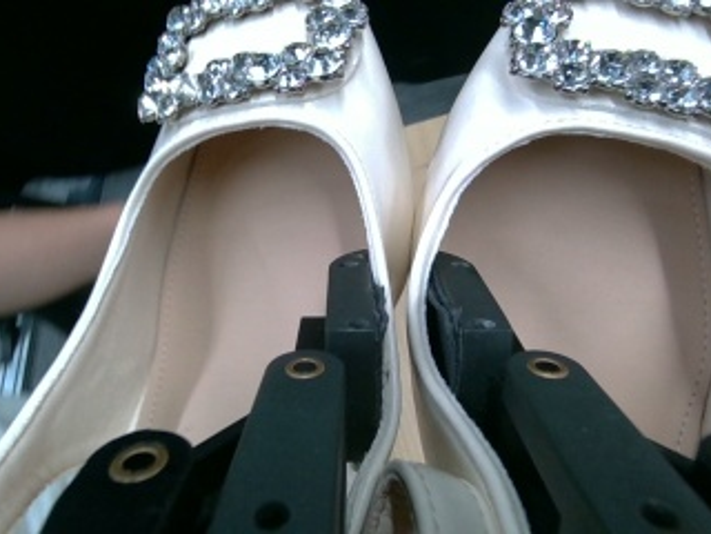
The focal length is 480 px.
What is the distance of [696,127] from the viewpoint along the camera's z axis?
107mm

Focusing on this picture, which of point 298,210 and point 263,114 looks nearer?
point 263,114

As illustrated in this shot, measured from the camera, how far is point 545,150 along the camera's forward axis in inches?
6.68

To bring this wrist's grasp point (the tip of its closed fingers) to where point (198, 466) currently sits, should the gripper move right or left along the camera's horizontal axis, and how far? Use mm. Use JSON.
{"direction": "left", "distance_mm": 29}

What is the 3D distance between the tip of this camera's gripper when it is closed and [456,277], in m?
0.021

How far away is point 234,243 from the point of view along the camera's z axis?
0.182 m

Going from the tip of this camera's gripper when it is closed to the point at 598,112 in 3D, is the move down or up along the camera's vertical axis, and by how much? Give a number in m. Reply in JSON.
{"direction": "up", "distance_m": 0.042}

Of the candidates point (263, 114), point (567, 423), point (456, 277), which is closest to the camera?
point (567, 423)

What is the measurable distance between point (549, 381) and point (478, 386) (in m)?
0.014

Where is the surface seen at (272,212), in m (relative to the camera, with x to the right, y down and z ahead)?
(-0.031, -0.020, 0.181)

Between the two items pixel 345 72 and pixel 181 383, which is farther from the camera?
pixel 181 383

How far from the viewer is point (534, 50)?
111mm

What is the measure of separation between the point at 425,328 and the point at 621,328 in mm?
107

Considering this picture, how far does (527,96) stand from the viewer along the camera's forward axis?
116 millimetres

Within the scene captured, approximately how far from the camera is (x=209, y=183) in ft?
0.585

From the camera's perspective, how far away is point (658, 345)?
0.161 metres

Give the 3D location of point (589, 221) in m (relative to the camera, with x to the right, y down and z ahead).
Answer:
(0.083, -0.016, 0.170)

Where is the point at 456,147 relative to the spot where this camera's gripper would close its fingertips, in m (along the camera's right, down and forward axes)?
(0.016, -0.036, 0.009)

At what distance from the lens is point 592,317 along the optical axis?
167 mm

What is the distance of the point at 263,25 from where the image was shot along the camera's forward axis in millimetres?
146

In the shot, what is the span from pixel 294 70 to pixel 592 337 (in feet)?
0.428

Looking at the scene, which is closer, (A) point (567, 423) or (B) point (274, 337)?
(A) point (567, 423)

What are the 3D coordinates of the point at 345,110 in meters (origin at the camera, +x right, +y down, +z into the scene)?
(-0.003, -0.042, 0.131)

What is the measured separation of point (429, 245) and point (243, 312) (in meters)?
0.099

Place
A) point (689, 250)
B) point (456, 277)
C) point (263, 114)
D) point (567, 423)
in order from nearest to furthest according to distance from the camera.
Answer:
point (567, 423)
point (456, 277)
point (263, 114)
point (689, 250)

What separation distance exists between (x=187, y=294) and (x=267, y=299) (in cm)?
3.0

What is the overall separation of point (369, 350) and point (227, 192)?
12.1 cm
